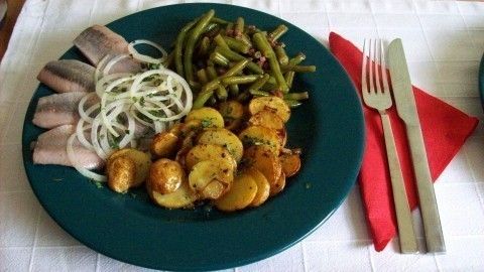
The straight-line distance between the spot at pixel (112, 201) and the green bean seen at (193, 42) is 7 in.
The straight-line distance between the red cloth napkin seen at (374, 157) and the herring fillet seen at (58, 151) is 10 in.
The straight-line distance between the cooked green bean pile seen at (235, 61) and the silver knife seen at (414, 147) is 7 in.
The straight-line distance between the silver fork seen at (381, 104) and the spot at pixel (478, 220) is 5 in.
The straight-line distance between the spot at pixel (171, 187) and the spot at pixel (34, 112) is 5 in.
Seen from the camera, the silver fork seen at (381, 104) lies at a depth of 26 in.
